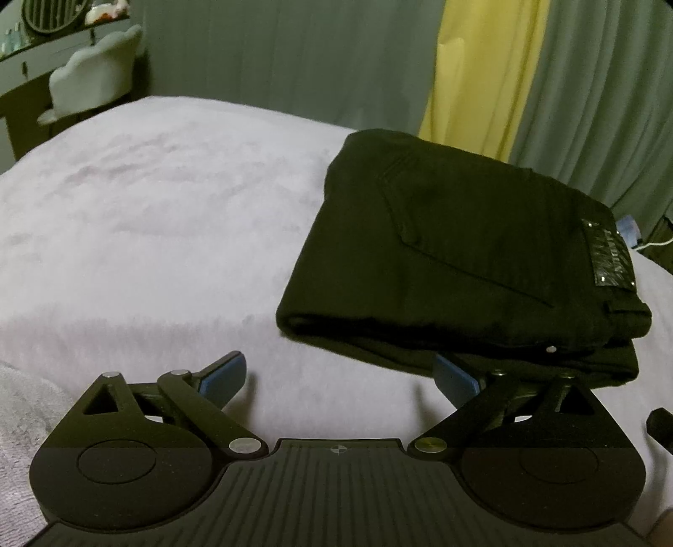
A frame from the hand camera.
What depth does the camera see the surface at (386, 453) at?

6.0 cm

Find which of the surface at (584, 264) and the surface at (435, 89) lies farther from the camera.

the surface at (435, 89)

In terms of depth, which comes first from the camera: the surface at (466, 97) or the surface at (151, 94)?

the surface at (466, 97)

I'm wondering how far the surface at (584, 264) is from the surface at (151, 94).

165.0 cm

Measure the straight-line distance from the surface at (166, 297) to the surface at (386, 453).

18.1 cm

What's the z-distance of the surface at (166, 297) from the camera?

18.9 cm

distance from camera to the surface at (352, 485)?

5.0 cm

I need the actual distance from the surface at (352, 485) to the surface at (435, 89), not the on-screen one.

100.8 cm

